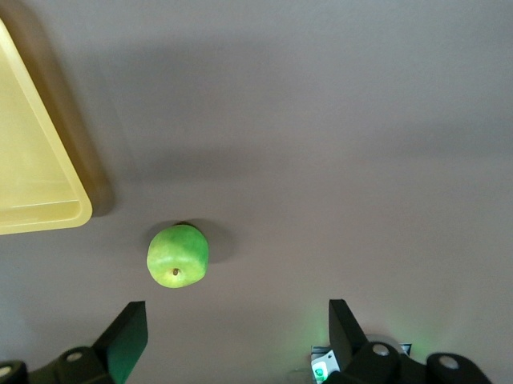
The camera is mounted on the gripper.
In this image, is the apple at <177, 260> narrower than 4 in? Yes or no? Yes
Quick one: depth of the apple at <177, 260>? It's roughly 381 mm from the lens.
